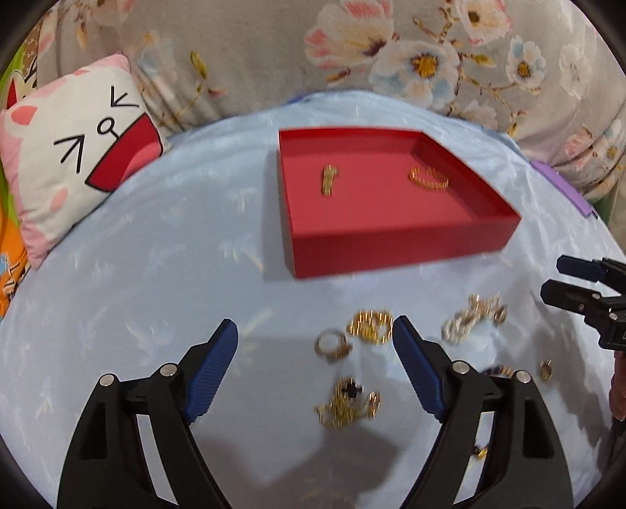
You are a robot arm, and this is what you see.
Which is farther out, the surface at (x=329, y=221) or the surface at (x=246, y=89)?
The surface at (x=246, y=89).
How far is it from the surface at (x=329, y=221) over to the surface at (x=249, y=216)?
3.4 inches.
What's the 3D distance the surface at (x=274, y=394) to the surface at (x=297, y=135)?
13.0 inches.
